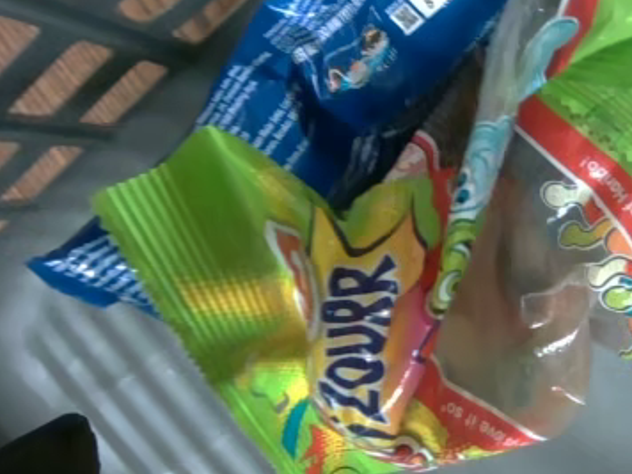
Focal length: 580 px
1. How far in front of the end effector tip, along its axis, is the blue packet at column 373, row 22? Tell me briefly.
Estimated 2.9 in.
2. Operator question: how far should I jog the arm left/right and up/down to center on the blue packet at column 373, row 22? Tell me briefly.
Adjust 0.2 in left and 2.4 in up.
